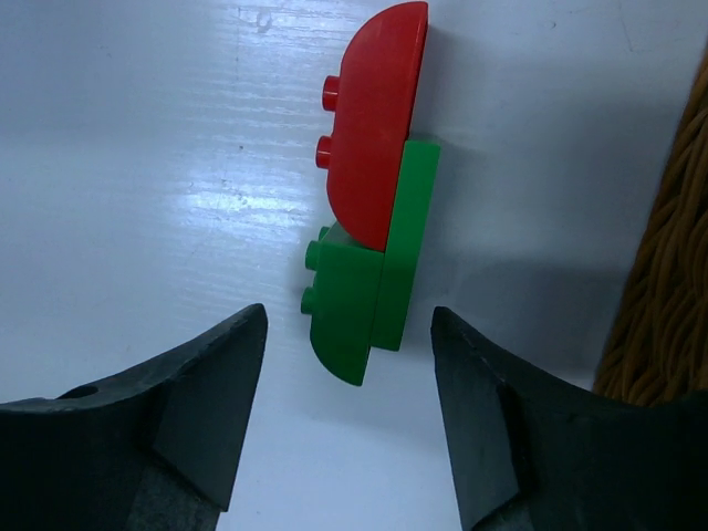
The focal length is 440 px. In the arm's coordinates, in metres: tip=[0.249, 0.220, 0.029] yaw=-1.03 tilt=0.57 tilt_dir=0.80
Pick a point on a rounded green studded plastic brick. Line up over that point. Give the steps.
Rounded green studded plastic brick: at (371, 288)
Spot straight below the gripper: (347, 317)
Error right in the image ~ 0.012 m
Error up in the image ~ 0.020 m
Image right, in the arm's axes = (cos(yaw), sin(yaw)) = (cos(-1.03), sin(-1.03)) = (0.515, -0.857)
Image up, in the arm's axes = (-sin(yaw), cos(yaw)) = (0.857, 0.515)
Move = error right * image right + error up * image up = 0.012 * (0.515, -0.857) + 0.020 * (0.857, 0.515) = (0.023, 0.000) m
Target = tip + move = (0.249, 0.220) + (0.023, 0.000) = (0.272, 0.220) m
Distance to move = sqrt(0.023**2 + 0.000**2) = 0.023 m
Lined up before the move (within 0.02 m)? 0.023 >= 0.02, so no
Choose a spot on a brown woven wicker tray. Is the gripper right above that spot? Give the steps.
Brown woven wicker tray: at (664, 332)
Spot straight below the gripper: (347, 317)
Error right in the image ~ 0.097 m
Error up in the image ~ 0.005 m (measured in the arm's xy plane; from this camera angle, the point appears below the landing spot)
Image right, in the arm's axes = (cos(yaw), sin(yaw)) = (cos(-1.03), sin(-1.03)) = (0.515, -0.857)
Image up, in the arm's axes = (-sin(yaw), cos(yaw)) = (0.857, 0.515)
Move = error right * image right + error up * image up = 0.097 * (0.515, -0.857) + 0.005 * (0.857, 0.515) = (0.054, -0.081) m
Target = tip + move = (0.249, 0.220) + (0.054, -0.081) = (0.303, 0.139) m
Distance to move = sqrt(0.054**2 + (-0.081)**2) = 0.097 m
Lined up (within 0.02 m)? 0.097 >= 0.02, so no
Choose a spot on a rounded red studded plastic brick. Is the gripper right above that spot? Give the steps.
Rounded red studded plastic brick: at (376, 122)
Spot straight below the gripper: (347, 317)
Error right in the image ~ 0.013 m
Error up in the image ~ 0.064 m
Image right, in the arm's axes = (cos(yaw), sin(yaw)) = (cos(-1.03), sin(-1.03)) = (0.515, -0.857)
Image up, in the arm's axes = (-sin(yaw), cos(yaw)) = (0.857, 0.515)
Move = error right * image right + error up * image up = 0.013 * (0.515, -0.857) + 0.064 * (0.857, 0.515) = (0.062, 0.022) m
Target = tip + move = (0.249, 0.220) + (0.062, 0.022) = (0.311, 0.242) m
Distance to move = sqrt(0.062**2 + 0.022**2) = 0.066 m
Lined up (within 0.02 m)? 0.066 >= 0.02, so no
